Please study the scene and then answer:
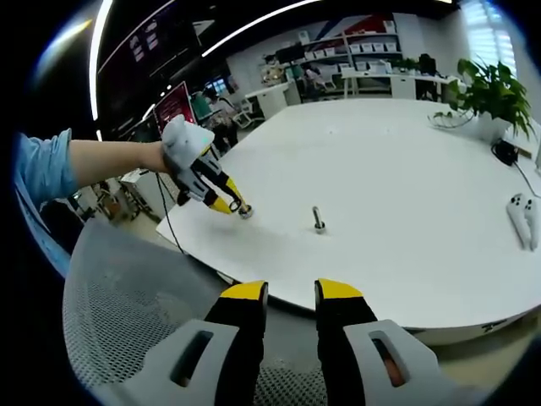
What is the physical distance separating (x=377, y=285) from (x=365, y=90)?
5.234 metres

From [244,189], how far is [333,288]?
0.464 metres

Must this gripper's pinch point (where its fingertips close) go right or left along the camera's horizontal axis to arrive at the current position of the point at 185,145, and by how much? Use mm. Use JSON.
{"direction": "left", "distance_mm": 153}

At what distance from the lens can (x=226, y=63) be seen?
4.279 metres

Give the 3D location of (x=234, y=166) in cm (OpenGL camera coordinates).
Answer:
(-19.3, 14.5, -68.1)

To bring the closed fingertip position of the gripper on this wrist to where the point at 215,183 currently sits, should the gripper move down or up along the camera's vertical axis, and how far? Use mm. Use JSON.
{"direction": "up", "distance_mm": 94}

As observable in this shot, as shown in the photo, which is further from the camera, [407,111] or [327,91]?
[327,91]

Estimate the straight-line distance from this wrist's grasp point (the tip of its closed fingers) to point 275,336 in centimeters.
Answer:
15.9

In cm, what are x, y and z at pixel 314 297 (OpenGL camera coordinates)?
(4.7, -14.4, -24.2)

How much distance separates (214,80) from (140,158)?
5.939m

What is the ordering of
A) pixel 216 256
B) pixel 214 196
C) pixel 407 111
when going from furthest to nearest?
pixel 407 111 → pixel 216 256 → pixel 214 196

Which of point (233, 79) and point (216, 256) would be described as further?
point (233, 79)

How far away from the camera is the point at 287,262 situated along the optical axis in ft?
0.998

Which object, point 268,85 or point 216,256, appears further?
point 268,85

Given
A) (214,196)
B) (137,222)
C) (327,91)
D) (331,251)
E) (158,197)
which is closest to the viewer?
(331,251)

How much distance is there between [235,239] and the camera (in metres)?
0.385

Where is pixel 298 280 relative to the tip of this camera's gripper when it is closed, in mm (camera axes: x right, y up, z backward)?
(14, -72, -145)

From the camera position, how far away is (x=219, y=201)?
327 mm

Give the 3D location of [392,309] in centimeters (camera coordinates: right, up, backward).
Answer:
(15.4, -15.1, -18.3)

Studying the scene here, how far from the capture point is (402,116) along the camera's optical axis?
60.8cm

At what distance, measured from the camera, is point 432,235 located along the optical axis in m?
0.233

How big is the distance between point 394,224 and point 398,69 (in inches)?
137.95

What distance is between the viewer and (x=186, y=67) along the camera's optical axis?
3.587 m

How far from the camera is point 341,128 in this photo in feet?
2.123

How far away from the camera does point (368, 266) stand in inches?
9.75

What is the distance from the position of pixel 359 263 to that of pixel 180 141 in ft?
1.080

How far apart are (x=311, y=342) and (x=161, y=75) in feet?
20.314
